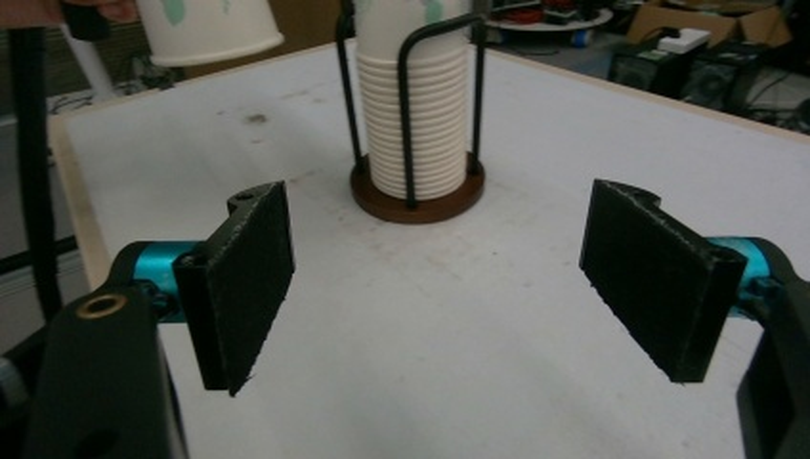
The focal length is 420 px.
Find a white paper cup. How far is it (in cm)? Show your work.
Location: (201, 33)
Edge pixels: (148, 33), (279, 33)
Size in pixels = 279 - 148 = 131 px
Actual size ≈ 6.6 cm
Distance = focal length · actual size / size in pixels = 420 · 6.6 / 131 = 21.2 cm
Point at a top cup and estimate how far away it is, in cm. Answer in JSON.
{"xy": [388, 20], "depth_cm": 22.6}
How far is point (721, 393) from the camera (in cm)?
18.7
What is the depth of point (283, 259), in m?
0.104
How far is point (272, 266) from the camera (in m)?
0.097
